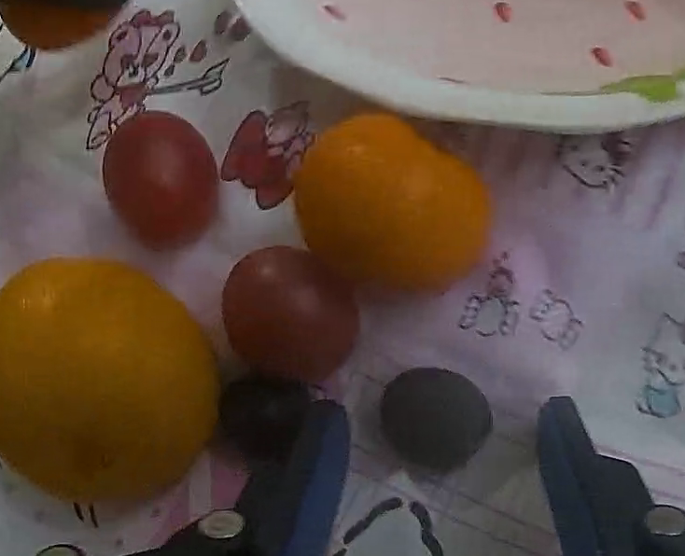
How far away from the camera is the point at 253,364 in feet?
0.425

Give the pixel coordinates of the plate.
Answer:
[523,88]

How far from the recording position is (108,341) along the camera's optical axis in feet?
0.363

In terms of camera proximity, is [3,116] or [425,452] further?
[3,116]

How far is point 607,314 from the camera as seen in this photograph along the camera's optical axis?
12.2cm

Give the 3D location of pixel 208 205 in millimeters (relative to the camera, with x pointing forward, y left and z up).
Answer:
(155, 37, 19)

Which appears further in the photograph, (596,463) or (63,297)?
(63,297)

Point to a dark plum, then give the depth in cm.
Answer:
(435,415), 12.3 cm

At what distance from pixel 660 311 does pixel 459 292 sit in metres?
0.048

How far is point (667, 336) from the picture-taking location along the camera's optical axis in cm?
11.5

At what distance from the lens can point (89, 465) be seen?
112mm

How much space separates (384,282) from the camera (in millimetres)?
119

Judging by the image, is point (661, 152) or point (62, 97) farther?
point (62, 97)

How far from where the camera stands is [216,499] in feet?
0.444

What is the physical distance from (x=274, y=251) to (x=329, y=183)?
22mm

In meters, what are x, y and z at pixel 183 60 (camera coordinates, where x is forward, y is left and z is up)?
(0.175, 0.054, 0.070)

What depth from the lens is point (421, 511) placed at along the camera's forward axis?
0.120m

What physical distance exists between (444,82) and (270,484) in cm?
9.7

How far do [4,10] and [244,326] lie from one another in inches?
4.02
